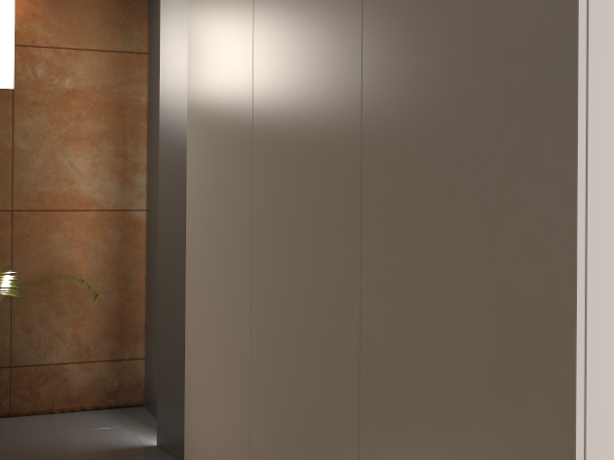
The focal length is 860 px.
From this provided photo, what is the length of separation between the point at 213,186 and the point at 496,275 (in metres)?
1.80

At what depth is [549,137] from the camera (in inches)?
64.0

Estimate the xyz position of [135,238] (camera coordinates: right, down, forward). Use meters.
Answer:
(-1.05, 0.05, 5.27)

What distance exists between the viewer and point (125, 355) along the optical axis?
529cm

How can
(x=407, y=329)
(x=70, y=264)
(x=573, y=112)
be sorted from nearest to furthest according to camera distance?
(x=573, y=112) < (x=407, y=329) < (x=70, y=264)

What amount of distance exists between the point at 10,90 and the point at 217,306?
2.36 metres

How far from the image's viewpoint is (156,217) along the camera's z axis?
506cm

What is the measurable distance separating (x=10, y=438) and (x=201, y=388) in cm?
164

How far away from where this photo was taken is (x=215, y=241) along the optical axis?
11.1 feet

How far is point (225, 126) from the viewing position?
10.7ft

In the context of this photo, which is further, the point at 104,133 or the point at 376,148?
the point at 104,133

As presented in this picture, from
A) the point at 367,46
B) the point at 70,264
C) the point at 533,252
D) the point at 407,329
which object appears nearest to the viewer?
the point at 533,252

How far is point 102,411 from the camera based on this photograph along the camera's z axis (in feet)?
17.1

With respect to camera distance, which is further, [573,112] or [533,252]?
[533,252]

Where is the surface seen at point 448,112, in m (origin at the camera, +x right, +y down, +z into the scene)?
(0.31, -0.26, 1.92)

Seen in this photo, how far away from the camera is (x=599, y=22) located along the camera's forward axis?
1.57 meters

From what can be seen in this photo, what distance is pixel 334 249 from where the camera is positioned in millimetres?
2436

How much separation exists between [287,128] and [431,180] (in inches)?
33.0

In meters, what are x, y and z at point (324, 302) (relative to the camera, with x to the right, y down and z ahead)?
(0.05, 0.21, 2.50)

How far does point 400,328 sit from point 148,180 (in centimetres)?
337

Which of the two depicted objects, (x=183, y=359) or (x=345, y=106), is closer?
(x=345, y=106)

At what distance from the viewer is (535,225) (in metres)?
1.67

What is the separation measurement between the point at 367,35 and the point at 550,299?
3.02 feet
